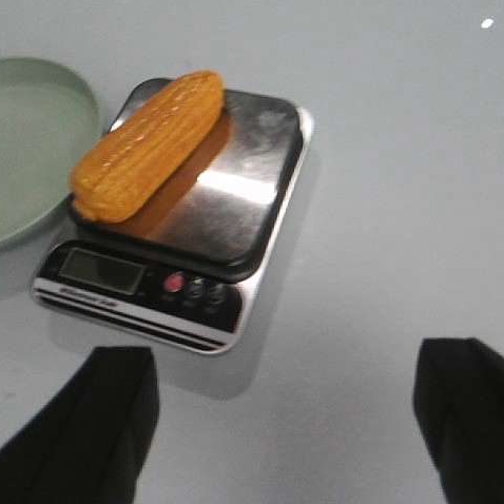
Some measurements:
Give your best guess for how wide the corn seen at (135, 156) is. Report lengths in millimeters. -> 43 mm.
